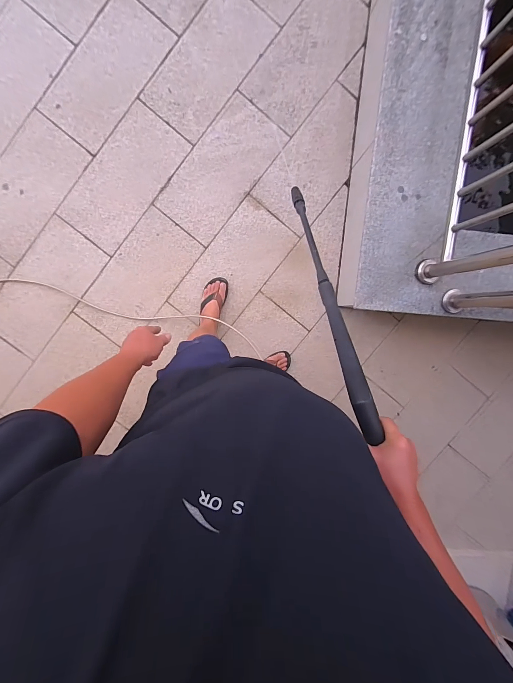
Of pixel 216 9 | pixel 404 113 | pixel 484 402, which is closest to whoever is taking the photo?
pixel 404 113

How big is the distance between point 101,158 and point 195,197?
17.13 inches

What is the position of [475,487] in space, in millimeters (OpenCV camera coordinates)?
(1137, 757, 1521)

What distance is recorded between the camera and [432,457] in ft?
5.081

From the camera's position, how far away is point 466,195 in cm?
92.7

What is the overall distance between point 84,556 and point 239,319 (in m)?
1.273

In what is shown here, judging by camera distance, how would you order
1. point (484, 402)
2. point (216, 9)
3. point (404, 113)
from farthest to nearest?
point (484, 402)
point (216, 9)
point (404, 113)

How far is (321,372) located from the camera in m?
1.433

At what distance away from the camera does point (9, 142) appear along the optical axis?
128.0 centimetres

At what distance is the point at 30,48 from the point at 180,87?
2.104 feet

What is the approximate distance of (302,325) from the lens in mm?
1391

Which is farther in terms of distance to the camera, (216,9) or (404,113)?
(216,9)

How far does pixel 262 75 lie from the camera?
4.206ft

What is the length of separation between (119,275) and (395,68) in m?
1.327

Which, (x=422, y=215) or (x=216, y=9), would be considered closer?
(x=422, y=215)

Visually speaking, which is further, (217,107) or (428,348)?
(428,348)

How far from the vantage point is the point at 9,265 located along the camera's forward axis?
1.338 metres

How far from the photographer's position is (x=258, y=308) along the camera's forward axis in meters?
1.391

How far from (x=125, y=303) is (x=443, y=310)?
1.340 meters

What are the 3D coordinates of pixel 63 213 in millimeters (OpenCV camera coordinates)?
(-865, -573, 1320)

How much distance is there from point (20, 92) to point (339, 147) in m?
1.399

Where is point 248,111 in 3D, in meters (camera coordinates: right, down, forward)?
(-0.037, -1.008, 1.291)

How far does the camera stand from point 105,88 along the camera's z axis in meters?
1.257
